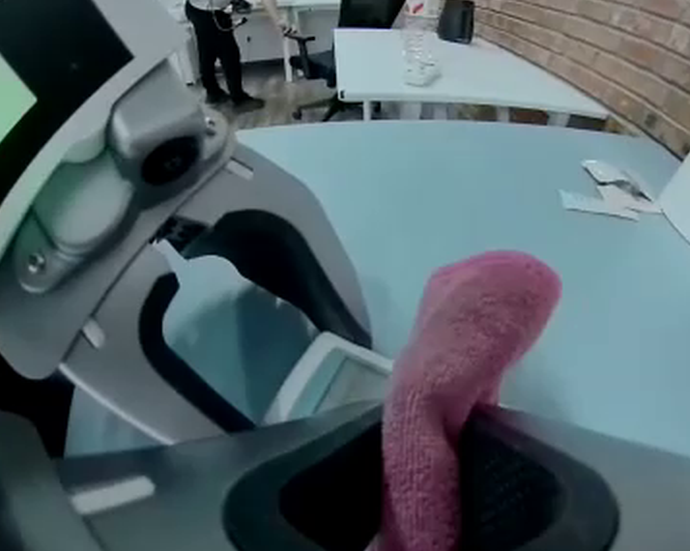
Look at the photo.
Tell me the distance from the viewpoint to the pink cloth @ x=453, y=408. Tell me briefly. Maybe 3.1 inches.
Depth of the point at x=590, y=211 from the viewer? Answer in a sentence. Its depth is about 8.2 inches.
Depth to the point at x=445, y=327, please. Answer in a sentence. Its depth is about 3.6 inches.
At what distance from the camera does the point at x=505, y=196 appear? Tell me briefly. Somewhere near 9.1 inches.
